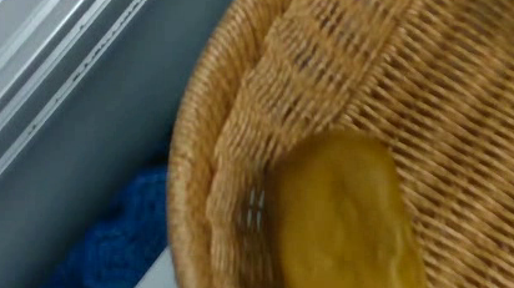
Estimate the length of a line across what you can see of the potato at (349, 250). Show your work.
Real size ≈ 5.1 cm
Opposite edges: (278, 268), (411, 235)
Size in the image = √((411 − 278)² + (268 − 235)²) = 137 px
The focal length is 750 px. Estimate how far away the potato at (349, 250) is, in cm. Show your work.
Depth = focal length × real size / size in the image = 750 × 5.1 / 137 = 27.9 cm
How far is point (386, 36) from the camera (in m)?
0.34
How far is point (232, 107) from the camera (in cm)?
28.9
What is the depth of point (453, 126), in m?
0.33
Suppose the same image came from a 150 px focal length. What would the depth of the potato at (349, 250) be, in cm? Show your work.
Depth = focal length × real size / size in the image = 150 × 5.1 / 137 = 5.6 cm
